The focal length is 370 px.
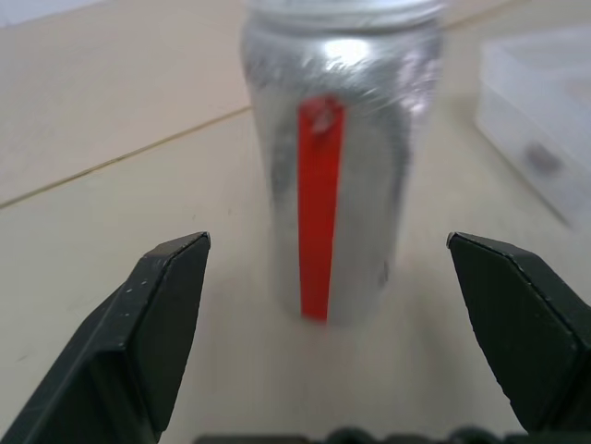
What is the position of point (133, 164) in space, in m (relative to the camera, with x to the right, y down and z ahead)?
(-0.098, -0.035, 0.215)

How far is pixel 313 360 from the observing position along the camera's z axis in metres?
0.12

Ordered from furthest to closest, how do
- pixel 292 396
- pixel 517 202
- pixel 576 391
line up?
pixel 517 202
pixel 292 396
pixel 576 391

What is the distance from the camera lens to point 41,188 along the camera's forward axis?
0.683 feet

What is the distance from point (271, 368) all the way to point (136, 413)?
65 mm

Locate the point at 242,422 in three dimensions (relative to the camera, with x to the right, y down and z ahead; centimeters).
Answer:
(-1.7, 6.3, 11.3)

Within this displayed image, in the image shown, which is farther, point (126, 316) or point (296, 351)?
point (296, 351)

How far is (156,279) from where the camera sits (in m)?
0.07

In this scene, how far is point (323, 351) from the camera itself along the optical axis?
0.416 feet

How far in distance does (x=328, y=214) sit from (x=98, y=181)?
0.17 meters

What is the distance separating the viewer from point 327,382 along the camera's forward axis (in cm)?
12.1

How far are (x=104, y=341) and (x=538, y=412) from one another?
0.08 metres

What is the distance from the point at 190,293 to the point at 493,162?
0.581 feet

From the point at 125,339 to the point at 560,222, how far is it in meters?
0.18

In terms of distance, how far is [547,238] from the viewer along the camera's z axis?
0.523 ft

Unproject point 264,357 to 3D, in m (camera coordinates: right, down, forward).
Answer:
(-0.011, 0.047, 0.126)

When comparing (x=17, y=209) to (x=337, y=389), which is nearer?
(x=337, y=389)

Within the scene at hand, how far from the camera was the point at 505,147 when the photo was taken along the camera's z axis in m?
0.19

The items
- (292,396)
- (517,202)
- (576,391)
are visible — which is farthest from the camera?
(517,202)

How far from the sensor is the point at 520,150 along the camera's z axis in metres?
0.18

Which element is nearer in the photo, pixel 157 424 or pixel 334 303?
pixel 157 424

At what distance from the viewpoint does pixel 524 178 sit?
18.2 cm

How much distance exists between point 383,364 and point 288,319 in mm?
36
